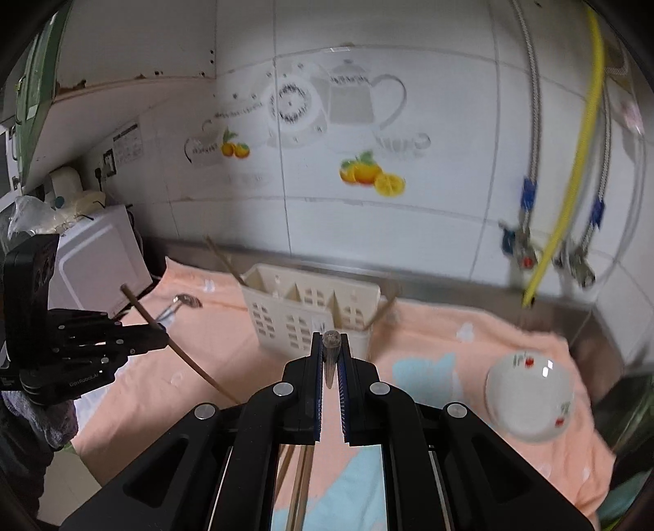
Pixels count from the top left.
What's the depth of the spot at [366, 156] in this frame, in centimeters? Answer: Approximately 33.6cm.
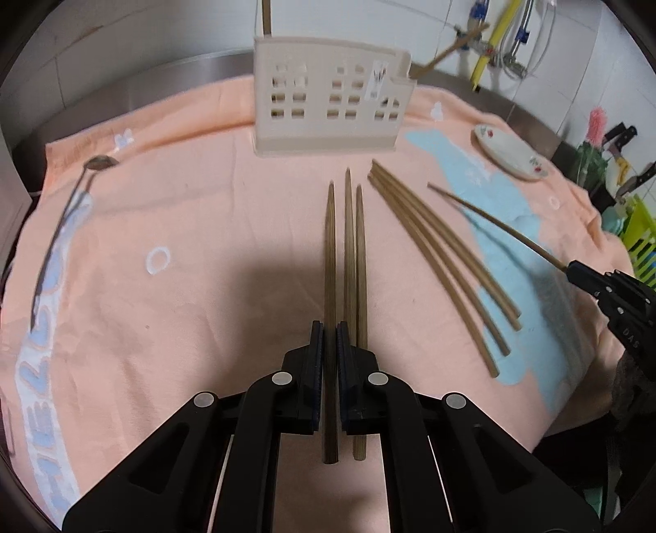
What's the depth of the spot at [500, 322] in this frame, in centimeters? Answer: Approximately 18.6cm.
